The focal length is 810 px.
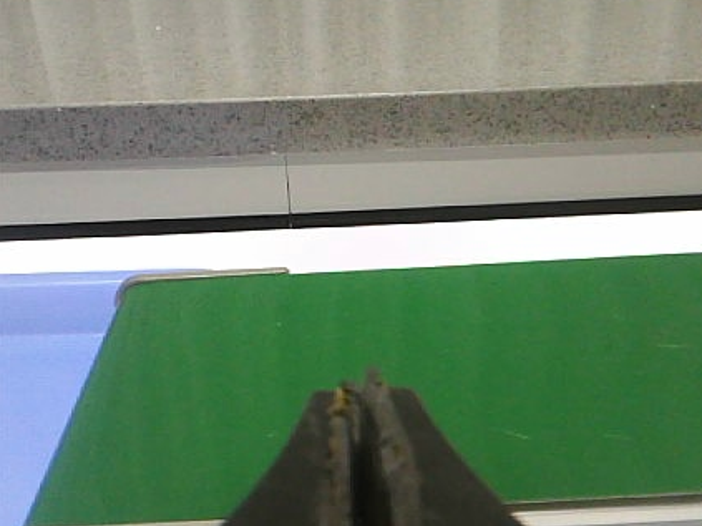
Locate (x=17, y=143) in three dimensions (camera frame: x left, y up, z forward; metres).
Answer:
(0.218, 0.078, 0.536)

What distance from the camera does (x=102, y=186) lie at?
0.560 m

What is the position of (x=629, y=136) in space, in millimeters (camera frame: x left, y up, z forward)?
(-188, 85, 550)

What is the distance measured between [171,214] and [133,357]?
262 millimetres

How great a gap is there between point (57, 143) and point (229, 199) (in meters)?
0.118

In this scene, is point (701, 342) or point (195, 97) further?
point (195, 97)

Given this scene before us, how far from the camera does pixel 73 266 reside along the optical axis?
0.532 m

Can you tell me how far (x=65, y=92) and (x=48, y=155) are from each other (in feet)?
0.154

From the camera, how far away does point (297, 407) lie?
295 mm

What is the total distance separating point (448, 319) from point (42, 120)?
327mm

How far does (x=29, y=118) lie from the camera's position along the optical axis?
0.527m

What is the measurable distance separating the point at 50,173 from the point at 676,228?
1.366 feet

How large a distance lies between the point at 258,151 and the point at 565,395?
0.313 m

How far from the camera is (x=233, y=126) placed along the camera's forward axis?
535 mm

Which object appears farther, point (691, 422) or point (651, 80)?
point (651, 80)

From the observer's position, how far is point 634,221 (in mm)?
542

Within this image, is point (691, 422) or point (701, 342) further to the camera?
point (701, 342)

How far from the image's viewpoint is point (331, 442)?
9.9cm

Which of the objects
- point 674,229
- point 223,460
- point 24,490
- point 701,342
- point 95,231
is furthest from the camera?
point 95,231

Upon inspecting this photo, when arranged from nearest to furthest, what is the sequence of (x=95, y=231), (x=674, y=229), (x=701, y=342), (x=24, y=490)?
(x=701, y=342) < (x=24, y=490) < (x=674, y=229) < (x=95, y=231)

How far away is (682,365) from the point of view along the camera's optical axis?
0.305 metres

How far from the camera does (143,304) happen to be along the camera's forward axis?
0.358 metres

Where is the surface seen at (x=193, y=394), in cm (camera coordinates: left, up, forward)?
(5.9, -4.9, 30.4)
